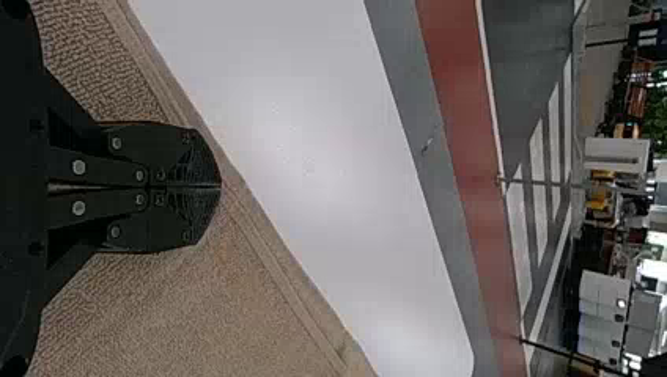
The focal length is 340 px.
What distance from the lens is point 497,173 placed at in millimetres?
3175

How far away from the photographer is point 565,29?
4837 mm

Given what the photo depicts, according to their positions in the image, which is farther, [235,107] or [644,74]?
[644,74]

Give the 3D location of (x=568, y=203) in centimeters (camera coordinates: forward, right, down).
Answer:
(629.9, 438.4, 30.6)

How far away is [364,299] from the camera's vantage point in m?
0.349

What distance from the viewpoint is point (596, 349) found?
20.907ft

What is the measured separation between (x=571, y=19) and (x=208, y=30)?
6.559 m

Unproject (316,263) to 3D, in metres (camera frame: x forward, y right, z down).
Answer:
(0.294, -0.014, 0.066)

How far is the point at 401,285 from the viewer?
0.402 m

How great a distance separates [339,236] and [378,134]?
0.108 m

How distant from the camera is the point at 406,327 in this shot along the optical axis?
420 millimetres

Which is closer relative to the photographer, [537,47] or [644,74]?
[537,47]

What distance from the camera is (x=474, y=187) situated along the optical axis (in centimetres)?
274.8

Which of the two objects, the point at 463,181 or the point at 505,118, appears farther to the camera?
the point at 505,118

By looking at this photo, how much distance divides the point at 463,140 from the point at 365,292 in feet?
7.788

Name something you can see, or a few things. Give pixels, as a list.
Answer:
- towel [213, 307]

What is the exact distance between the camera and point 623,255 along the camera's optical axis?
7251mm

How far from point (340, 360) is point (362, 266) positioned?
0.090 metres
